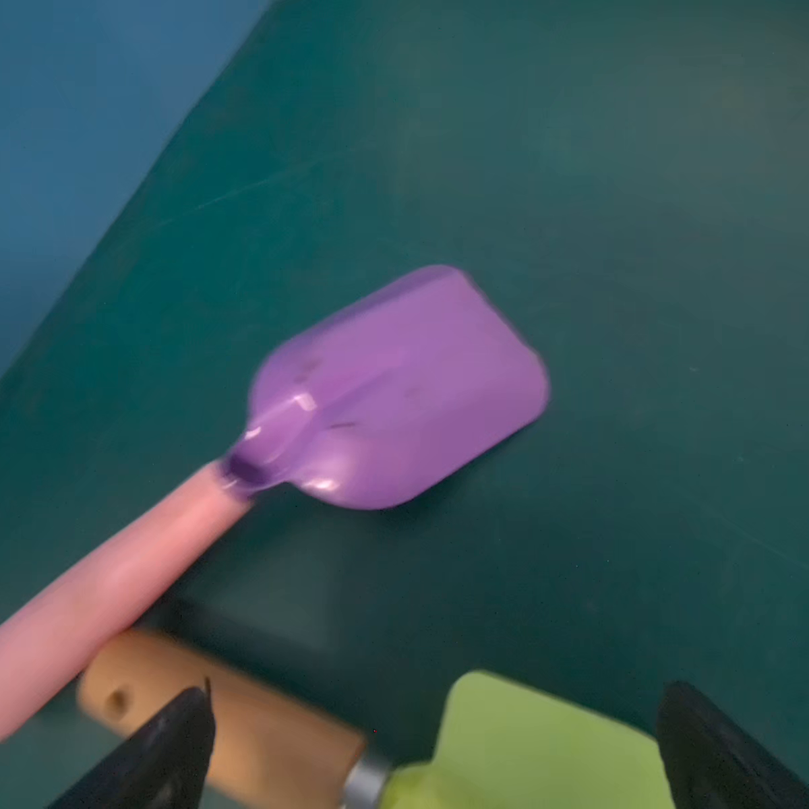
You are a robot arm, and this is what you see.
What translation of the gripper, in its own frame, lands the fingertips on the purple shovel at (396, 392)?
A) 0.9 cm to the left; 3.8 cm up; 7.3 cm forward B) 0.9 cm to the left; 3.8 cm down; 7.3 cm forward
A
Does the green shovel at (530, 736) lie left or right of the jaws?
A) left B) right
B
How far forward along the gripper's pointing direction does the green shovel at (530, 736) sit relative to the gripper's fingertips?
1.2 cm.
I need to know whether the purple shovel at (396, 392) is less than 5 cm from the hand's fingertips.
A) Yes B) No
B
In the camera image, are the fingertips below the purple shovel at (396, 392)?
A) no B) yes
B
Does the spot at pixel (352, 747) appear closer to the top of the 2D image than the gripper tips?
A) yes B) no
B
